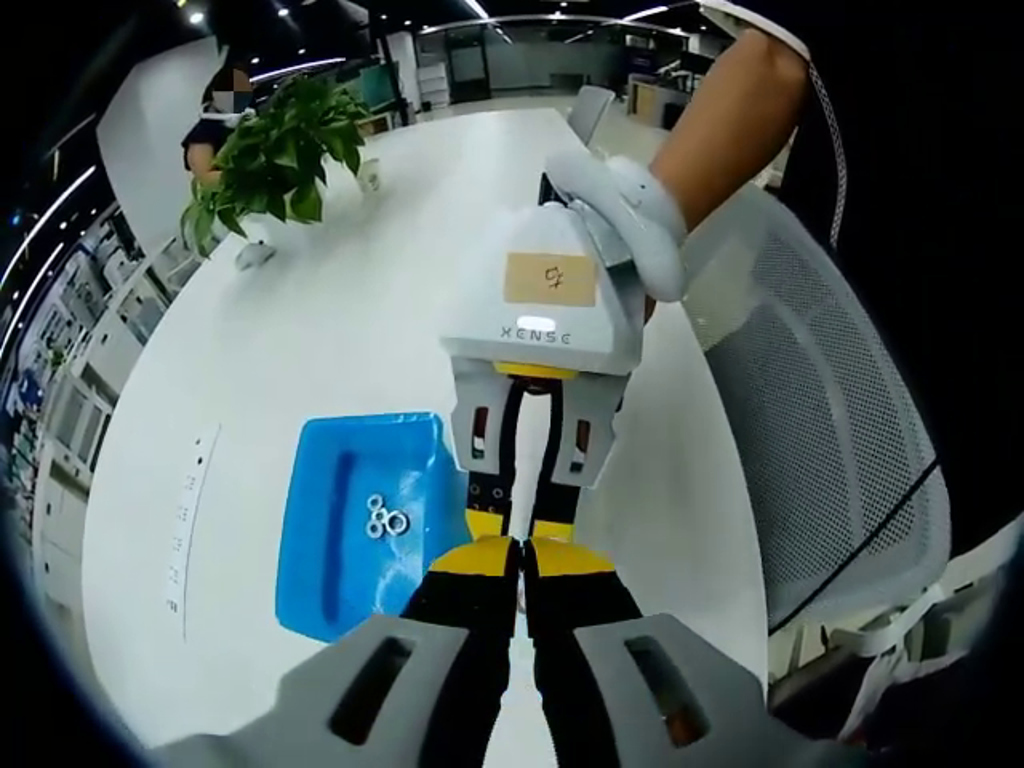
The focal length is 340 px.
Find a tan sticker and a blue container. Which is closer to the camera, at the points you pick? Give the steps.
Tan sticker: pixel (538, 279), depth ≈ 9.1 cm
Blue container: pixel (340, 576), depth ≈ 20.9 cm
Depths: 9.1 < 20.9
Closer: tan sticker
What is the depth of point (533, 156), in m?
0.691
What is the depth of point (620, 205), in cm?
8.4
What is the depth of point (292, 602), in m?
0.161
